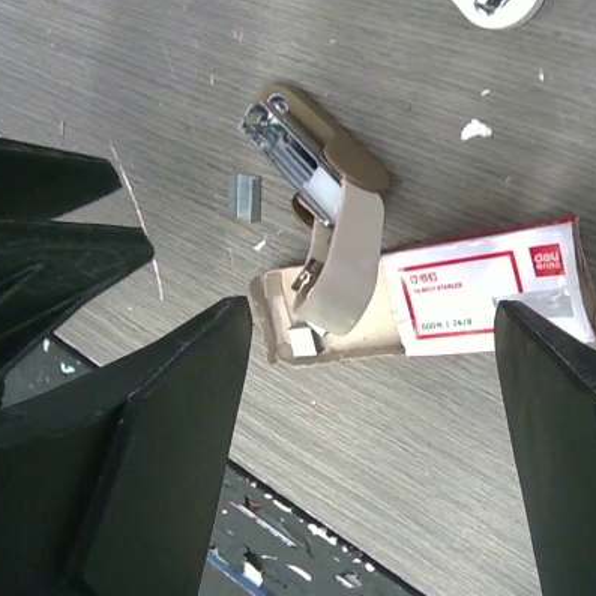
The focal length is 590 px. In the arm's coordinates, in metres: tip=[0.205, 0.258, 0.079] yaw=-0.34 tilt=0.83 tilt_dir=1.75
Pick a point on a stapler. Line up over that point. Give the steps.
Stapler: pixel (338, 182)
Where the gripper would land: (453, 268)
Offset right in the image ≈ -0.038 m
Offset up in the image ≈ 0.028 m
Image right, in the arm's axes = (cos(yaw), sin(yaw)) = (cos(-0.34), sin(-0.34)) = (0.943, -0.333)
Image up, in the arm's axes = (-sin(yaw), cos(yaw)) = (0.333, 0.943)
Move = offset right × image right + offset up × image up = -0.038 × (0.943, -0.333) + 0.028 × (0.333, 0.943) = (-0.027, 0.039) m
Goal = tip + move = (0.205, 0.258) + (-0.027, 0.039) = (0.178, 0.297) m
Distance to move = √((-0.027)² + 0.039²) = 0.047 m
Lined up already (within 0.02 m)? 0.047 ≥ 0.02, so no
